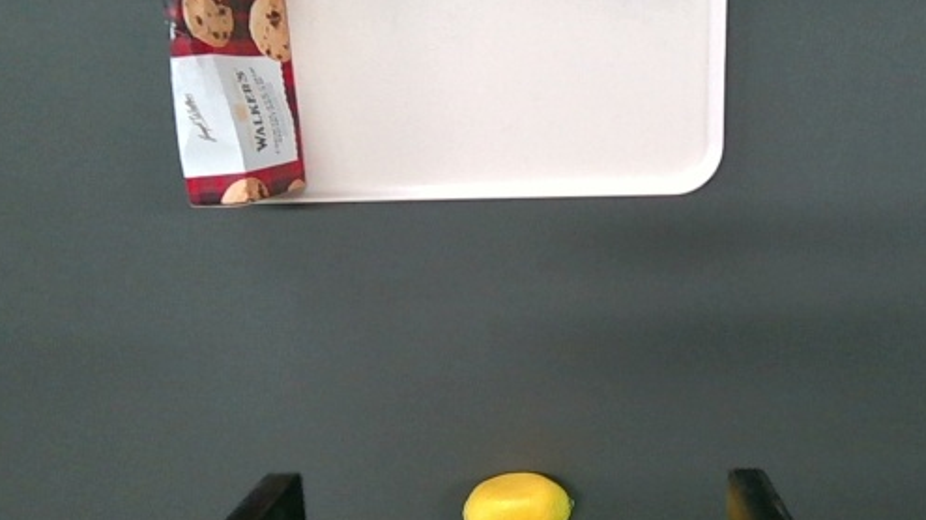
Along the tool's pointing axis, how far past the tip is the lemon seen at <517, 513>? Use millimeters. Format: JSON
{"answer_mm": 360}
